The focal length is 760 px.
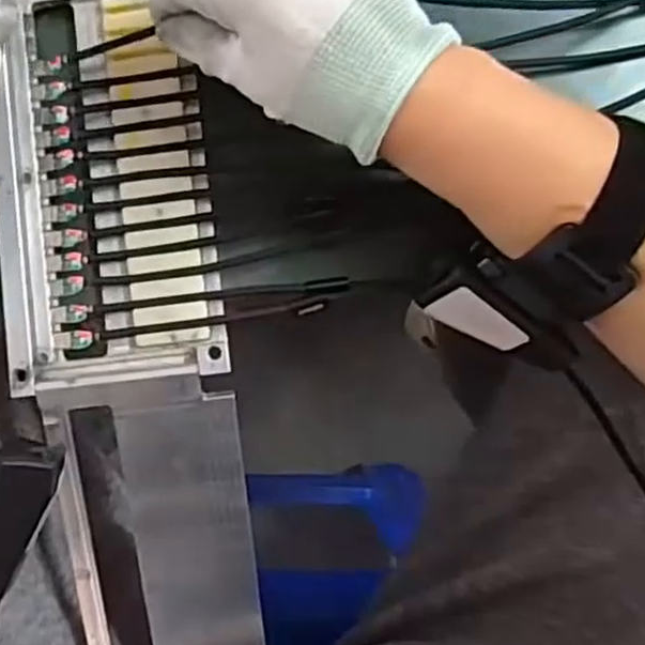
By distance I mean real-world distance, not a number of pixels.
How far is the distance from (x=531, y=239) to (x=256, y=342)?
2.874 ft

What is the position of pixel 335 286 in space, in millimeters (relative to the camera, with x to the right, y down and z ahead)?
(3, -18, 361)

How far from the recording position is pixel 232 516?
0.366 m

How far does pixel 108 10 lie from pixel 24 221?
0.112 meters

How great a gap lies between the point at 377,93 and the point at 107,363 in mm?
169

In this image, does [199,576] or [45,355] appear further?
[199,576]

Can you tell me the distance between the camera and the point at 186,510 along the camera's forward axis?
0.364m

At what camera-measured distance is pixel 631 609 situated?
401 millimetres

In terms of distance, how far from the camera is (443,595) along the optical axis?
0.449 metres

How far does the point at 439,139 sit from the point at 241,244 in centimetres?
11.0

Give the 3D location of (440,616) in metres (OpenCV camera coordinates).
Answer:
(0.059, 0.161, 0.448)

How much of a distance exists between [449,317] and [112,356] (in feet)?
0.500

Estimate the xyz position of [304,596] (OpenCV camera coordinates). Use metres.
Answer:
(-0.022, 0.228, 0.657)

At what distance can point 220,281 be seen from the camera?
357mm

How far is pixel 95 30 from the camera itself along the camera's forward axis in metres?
0.355

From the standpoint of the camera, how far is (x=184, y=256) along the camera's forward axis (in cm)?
35.2

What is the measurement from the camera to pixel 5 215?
332 millimetres

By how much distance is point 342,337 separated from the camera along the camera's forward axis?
3.657ft

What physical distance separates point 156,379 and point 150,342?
19 mm
